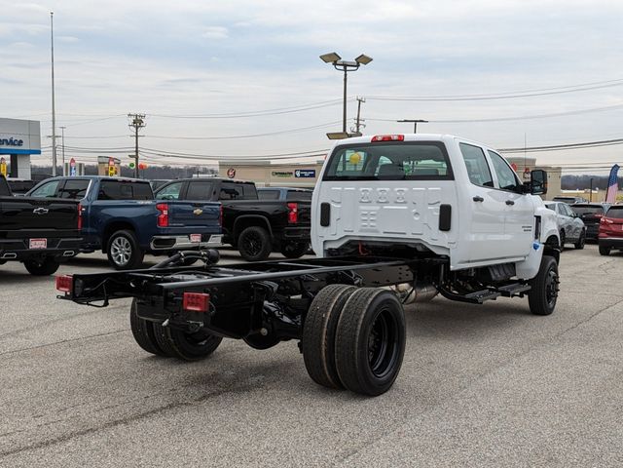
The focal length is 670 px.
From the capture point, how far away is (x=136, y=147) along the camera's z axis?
243ft

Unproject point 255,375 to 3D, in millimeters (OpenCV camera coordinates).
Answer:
(-482, 1220, 5758)

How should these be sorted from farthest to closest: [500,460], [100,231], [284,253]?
[284,253] → [100,231] → [500,460]

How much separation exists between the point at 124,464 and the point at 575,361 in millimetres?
4538

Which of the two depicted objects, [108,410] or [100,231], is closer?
[108,410]

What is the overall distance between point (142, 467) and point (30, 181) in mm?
20419

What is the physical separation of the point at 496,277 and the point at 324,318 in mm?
3964

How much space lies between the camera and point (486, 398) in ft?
17.2

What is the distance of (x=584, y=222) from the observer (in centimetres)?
2561

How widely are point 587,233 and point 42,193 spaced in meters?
20.0

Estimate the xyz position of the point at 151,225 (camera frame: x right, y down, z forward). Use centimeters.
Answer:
(-302, -16, 1260)

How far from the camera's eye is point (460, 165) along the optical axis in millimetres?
7227

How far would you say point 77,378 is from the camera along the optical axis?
5.56 metres

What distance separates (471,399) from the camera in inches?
205

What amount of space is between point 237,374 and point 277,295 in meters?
0.86

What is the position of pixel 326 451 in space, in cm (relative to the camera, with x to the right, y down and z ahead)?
(9, 132, 406)

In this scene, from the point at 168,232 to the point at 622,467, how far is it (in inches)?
394

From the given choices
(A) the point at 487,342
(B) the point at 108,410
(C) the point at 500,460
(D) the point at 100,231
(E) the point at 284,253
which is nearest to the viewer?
(C) the point at 500,460

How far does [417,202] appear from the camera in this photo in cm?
733

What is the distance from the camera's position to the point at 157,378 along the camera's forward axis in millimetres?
5582

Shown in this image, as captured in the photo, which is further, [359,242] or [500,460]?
[359,242]

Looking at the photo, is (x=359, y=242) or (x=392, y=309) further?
(x=359, y=242)

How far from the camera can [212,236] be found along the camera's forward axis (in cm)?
1369
